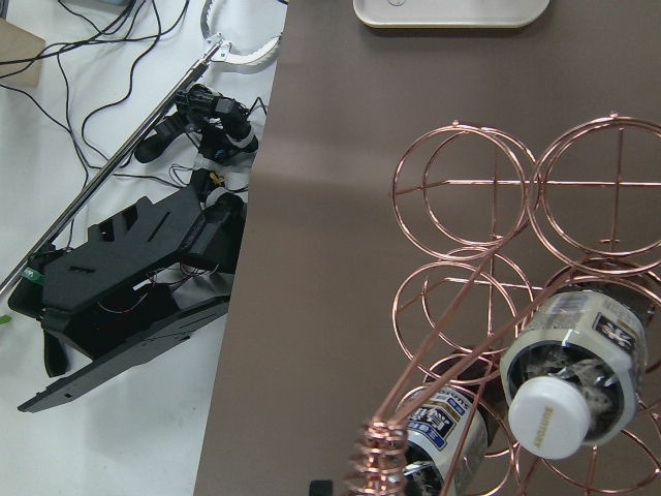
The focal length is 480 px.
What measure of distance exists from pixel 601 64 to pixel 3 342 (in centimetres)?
104.9

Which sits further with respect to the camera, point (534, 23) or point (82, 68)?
point (82, 68)

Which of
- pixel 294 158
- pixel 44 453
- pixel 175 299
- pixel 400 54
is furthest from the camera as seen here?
pixel 44 453

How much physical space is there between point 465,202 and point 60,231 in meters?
0.672

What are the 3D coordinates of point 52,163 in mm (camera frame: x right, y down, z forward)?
(-513, -160, 883)

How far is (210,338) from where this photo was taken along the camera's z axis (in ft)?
2.468

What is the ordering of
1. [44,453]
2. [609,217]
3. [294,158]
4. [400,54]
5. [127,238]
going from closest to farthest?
[609,217]
[400,54]
[294,158]
[127,238]
[44,453]

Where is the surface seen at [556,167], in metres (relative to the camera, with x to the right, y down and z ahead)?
(0.236, -0.087, 0.503)

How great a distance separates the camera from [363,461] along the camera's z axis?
25.9cm

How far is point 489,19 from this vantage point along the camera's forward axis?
1.739 feet

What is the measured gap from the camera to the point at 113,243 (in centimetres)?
65.9

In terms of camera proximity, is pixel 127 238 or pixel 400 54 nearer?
pixel 400 54

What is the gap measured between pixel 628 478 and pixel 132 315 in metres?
0.644

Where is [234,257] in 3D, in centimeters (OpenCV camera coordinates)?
(-13.3, 1.0, 66.3)

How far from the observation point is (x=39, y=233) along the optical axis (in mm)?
886

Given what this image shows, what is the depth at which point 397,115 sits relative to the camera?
56.5cm

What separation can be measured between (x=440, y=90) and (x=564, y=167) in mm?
160

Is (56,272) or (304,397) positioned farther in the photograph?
(56,272)

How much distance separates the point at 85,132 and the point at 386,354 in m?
0.677

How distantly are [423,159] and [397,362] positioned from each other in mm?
235

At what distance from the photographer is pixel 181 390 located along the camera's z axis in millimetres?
767

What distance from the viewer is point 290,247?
0.604m

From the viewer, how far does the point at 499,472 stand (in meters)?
0.511
